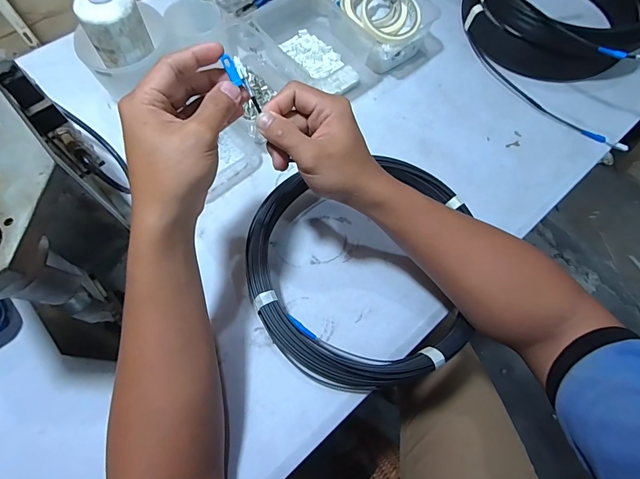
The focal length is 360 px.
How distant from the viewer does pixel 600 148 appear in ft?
1.702

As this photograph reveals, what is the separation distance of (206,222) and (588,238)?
4.344ft

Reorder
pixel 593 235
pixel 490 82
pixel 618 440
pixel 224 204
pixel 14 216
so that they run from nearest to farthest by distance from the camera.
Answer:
pixel 14 216 < pixel 618 440 < pixel 224 204 < pixel 490 82 < pixel 593 235

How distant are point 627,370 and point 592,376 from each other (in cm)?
2.4

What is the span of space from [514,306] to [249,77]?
1.649ft

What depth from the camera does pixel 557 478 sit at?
0.477 metres

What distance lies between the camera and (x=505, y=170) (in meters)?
0.512

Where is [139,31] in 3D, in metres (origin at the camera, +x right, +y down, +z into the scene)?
(-0.236, -0.273, 0.470)

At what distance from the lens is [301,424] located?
14.78 inches

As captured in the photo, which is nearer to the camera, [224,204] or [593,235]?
[224,204]

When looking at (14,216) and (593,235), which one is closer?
(14,216)

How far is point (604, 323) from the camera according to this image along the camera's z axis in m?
0.323

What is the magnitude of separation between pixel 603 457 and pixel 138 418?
34.8 cm

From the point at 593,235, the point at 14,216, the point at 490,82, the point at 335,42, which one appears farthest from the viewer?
the point at 593,235

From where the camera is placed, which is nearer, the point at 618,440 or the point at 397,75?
the point at 618,440

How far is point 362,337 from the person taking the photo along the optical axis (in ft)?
1.338

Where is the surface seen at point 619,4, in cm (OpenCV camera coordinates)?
(50.4, -39.6, 60.4)

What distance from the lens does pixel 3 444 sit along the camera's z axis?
1.206ft

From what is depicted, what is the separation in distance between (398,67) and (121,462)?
621 mm

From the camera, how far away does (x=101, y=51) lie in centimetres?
47.0

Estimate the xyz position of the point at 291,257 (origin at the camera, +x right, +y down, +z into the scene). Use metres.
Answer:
(-0.036, 0.023, 0.459)

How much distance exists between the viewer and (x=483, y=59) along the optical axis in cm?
58.9

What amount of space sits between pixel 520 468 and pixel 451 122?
0.505 m
